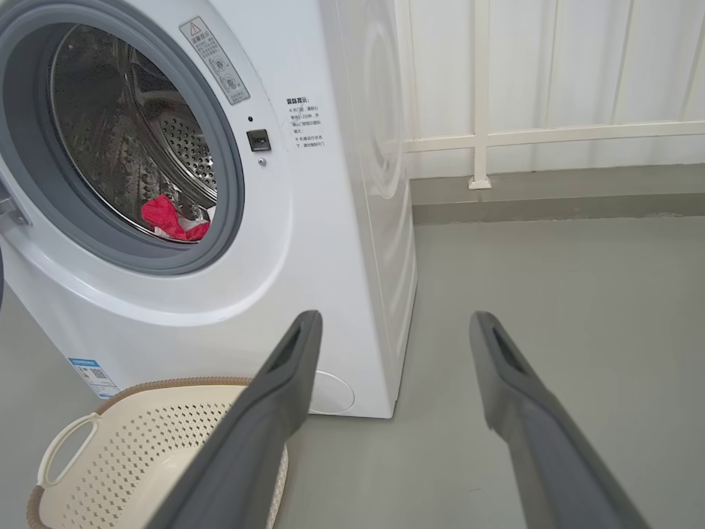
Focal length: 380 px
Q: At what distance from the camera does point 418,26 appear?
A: Approximately 104.5 cm.
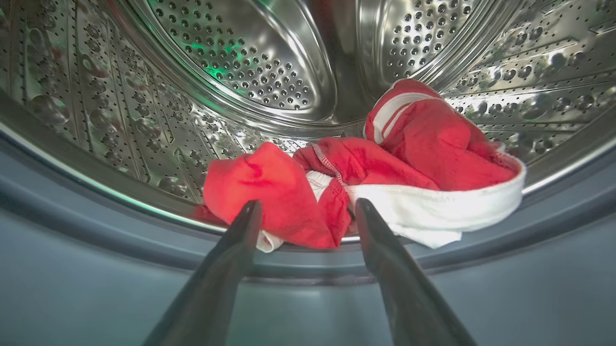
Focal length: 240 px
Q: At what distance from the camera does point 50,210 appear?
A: Approximately 11.5 cm.
